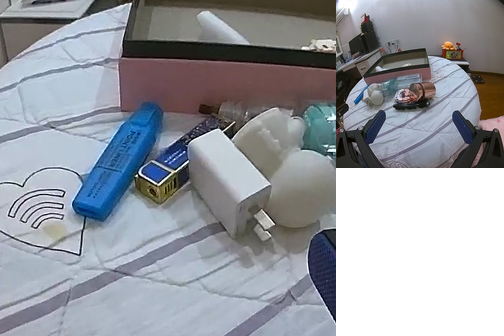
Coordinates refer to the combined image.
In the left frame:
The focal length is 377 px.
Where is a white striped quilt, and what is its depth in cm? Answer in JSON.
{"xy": [158, 332], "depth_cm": 15.3}
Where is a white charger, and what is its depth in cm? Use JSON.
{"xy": [229, 180], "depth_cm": 18.6}
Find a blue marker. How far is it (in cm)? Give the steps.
Position in the image: (120, 161)
Endpoints: (103, 150), (136, 172)
Size in the image = sqrt((136 - 103)**2 + (172 - 150)**2) = 40 px
Actual size ~ 2.5 cm
Distance = focal length * actual size / size in the image = 377 * 2.5 / 40 = 23.6 cm
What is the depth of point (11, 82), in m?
0.313
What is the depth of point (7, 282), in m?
0.171
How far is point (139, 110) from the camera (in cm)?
26.5
